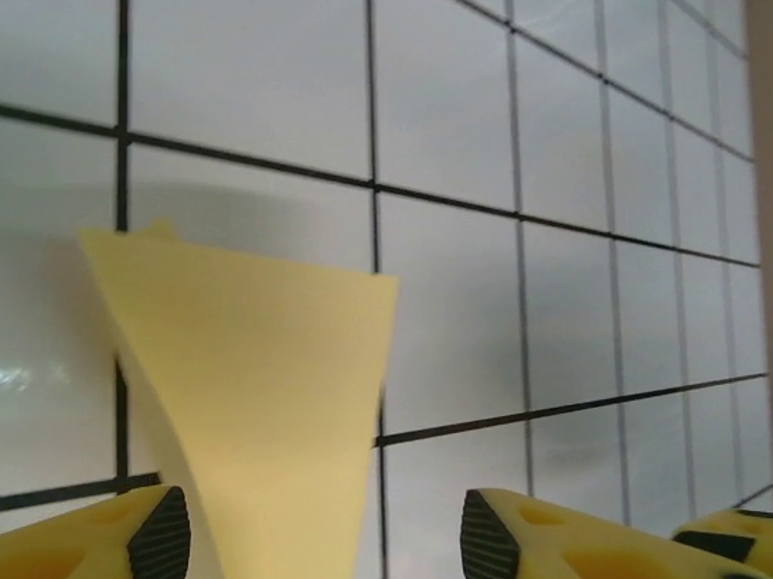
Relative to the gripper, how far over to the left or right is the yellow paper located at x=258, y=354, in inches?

0.7 inches to the left

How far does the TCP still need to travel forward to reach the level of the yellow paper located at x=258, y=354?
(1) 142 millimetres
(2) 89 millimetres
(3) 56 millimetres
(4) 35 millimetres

3

